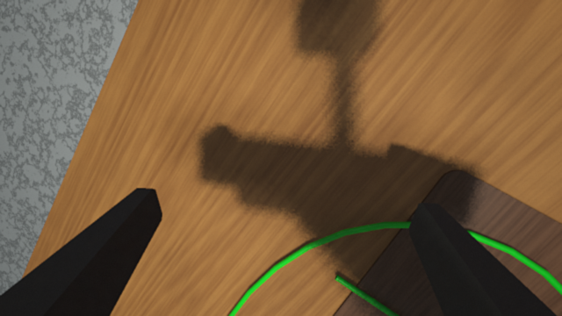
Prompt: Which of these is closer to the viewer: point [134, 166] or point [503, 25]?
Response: point [503, 25]

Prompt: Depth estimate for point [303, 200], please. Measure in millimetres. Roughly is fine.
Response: 183 mm

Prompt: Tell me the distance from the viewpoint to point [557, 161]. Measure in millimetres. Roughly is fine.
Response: 143 mm

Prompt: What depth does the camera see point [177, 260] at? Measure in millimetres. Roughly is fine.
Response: 222 mm

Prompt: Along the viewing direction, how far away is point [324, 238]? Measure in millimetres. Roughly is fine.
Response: 180 mm

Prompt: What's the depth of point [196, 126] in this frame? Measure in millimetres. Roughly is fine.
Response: 191 mm

